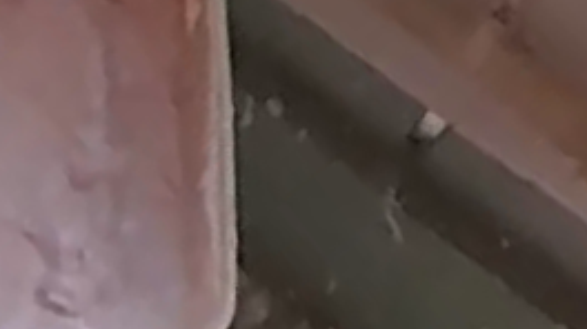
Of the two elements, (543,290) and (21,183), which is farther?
(543,290)

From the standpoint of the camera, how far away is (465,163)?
1.104 m

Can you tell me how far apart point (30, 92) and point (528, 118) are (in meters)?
0.447

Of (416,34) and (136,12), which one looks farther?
(416,34)

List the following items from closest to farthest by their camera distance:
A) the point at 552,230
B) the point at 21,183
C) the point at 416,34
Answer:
the point at 21,183 → the point at 416,34 → the point at 552,230

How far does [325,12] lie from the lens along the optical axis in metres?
0.914

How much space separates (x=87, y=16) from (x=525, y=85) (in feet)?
1.384

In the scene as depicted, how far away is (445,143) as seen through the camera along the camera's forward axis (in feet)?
3.604

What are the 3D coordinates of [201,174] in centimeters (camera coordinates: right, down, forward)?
(-3.2, 0.3, 49.6)

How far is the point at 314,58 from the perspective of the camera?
3.541ft

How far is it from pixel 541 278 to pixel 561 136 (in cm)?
26.3

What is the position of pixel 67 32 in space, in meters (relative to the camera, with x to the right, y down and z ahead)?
(-0.083, -0.048, 0.522)

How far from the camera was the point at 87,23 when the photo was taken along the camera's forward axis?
0.522m

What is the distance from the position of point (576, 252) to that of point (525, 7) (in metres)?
0.308

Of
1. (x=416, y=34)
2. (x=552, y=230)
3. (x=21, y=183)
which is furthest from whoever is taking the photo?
(x=552, y=230)

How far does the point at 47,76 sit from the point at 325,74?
57.8 cm

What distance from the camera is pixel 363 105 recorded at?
1.098 meters

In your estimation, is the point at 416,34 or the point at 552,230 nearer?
the point at 416,34

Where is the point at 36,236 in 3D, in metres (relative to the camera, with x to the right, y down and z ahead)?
(-0.087, 0.025, 0.486)

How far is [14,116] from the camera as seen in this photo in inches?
20.24

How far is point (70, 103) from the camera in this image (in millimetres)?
515

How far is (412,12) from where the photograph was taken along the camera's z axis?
2.912 feet

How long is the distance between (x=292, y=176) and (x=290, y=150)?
0.033 meters
